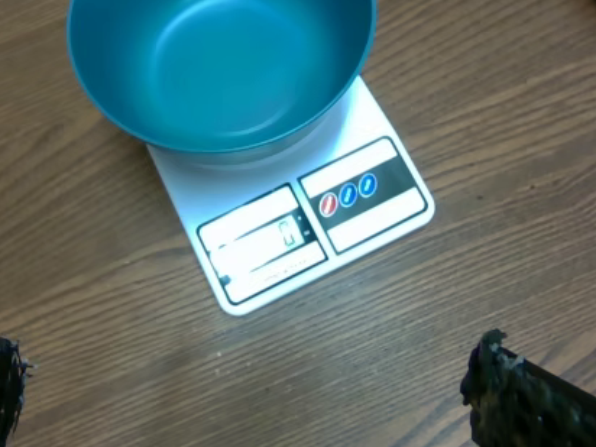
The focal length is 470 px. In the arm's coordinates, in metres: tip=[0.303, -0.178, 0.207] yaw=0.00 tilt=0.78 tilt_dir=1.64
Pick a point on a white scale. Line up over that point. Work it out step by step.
White scale: at (285, 214)
Where the gripper would land: (270, 359)
Error right in the picture ≈ 0.011 m
Error up in the picture ≈ 0.088 m
Picture right, in the arm's axes = (cos(yaw), sin(yaw)) = (cos(0.00), sin(0.00)) = (1.000, 0.000)
Picture up, in the arm's axes = (-sin(yaw), cos(yaw)) = (0.000, 1.000)
Move = error right * picture right + error up * picture up = 0.011 * (1.000, 0.000) + 0.088 * (0.000, 1.000) = (0.011, 0.088) m
Target = tip + move = (0.303, -0.178) + (0.011, 0.088) = (0.314, -0.090) m
Distance to move = sqrt(0.011^2 + 0.088^2) = 0.089 m
Lined up already (within 0.02 m)? 0.089 >= 0.02, so no
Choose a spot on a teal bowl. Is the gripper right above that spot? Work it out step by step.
Teal bowl: at (222, 25)
Where the gripper would land: (270, 359)
Error right in the picture ≈ -0.030 m
Error up in the picture ≈ 0.215 m
Picture right, in the arm's axes = (cos(yaw), sin(yaw)) = (cos(0.00), sin(0.00)) = (1.000, 0.000)
Picture up, in the arm's axes = (-sin(yaw), cos(yaw)) = (0.000, 1.000)
Move = error right * picture right + error up * picture up = -0.030 * (1.000, 0.000) + 0.215 * (0.000, 1.000) = (-0.030, 0.215) m
Target = tip + move = (0.303, -0.178) + (-0.030, 0.215) = (0.273, 0.037) m
Distance to move = sqrt((-0.030)^2 + 0.215^2) = 0.217 m
Lined up (within 0.02 m)? 0.217 >= 0.02, so no
